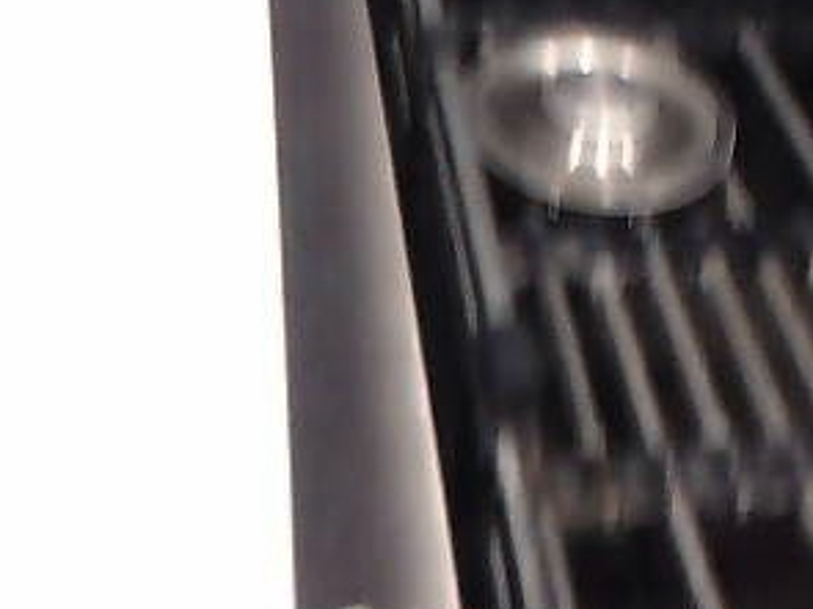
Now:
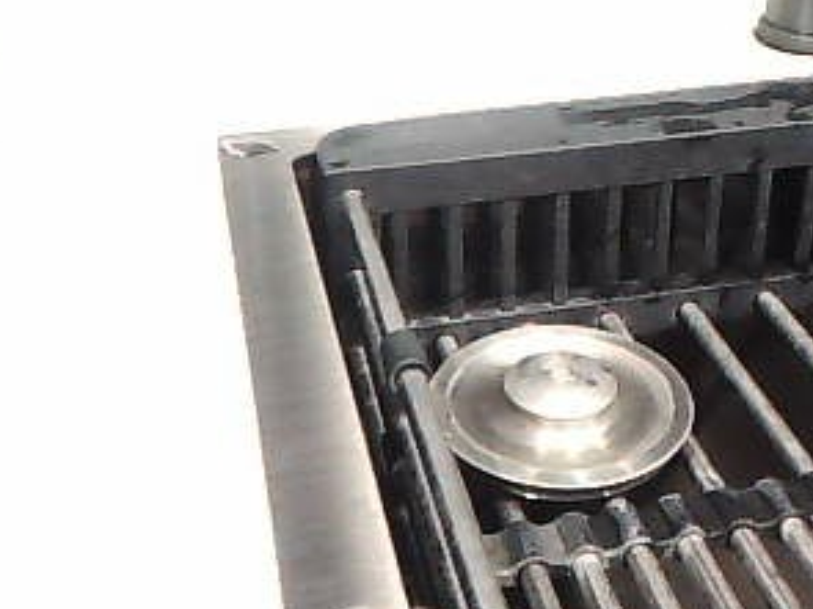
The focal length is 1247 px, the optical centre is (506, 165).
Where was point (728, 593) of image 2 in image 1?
[743, 328]
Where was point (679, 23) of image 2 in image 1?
out of view
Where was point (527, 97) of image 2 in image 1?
out of view
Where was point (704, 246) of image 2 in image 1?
out of view
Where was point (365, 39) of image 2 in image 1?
out of view
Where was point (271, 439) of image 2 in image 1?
[289, 117]
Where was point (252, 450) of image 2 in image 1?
[267, 126]
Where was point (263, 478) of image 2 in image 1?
[276, 155]
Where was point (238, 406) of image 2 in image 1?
[257, 79]
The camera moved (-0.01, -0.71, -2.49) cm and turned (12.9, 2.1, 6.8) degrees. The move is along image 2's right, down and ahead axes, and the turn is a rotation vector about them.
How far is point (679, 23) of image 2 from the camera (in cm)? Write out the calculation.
Same point in image 1: out of view, so can't triangulate
Depth ~ 57.8 cm
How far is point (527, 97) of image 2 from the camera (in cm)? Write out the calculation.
Same point in image 1: out of view, so can't triangulate
Depth ~ 50.0 cm
